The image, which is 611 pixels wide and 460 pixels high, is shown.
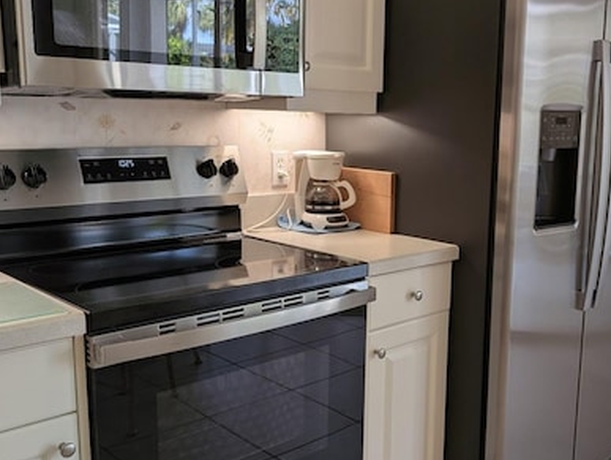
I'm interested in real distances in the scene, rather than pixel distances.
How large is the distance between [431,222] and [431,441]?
678 mm

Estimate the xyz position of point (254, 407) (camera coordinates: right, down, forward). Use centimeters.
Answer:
(-12, 41, 171)

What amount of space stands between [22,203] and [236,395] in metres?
0.73

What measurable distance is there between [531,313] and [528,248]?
20cm

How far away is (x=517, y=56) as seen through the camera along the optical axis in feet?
6.39

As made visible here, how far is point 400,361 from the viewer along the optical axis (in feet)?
6.84

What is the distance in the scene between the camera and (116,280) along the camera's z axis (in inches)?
66.5

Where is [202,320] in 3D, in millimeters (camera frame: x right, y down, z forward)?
(-213, 190, 1568)

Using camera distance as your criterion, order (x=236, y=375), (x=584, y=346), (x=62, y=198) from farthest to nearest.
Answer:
(x=584, y=346) > (x=62, y=198) > (x=236, y=375)

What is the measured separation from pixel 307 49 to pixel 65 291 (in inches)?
38.0

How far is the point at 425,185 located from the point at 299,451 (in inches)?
34.9

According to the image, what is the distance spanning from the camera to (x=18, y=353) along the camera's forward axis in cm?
136

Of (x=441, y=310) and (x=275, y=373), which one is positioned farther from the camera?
(x=441, y=310)

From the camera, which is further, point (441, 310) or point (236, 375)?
point (441, 310)

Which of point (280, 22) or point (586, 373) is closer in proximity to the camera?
point (280, 22)

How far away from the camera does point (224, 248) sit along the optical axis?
2085 mm

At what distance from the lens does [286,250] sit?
6.78 feet

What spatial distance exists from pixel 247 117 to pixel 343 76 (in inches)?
14.6

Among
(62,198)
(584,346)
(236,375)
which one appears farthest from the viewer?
(584,346)

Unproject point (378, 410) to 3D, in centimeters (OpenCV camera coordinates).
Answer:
(20, 51, 205)

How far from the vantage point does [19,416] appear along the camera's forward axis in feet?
4.54

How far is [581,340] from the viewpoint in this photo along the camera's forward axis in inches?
90.0

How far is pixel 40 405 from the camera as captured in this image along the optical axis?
1.41 meters
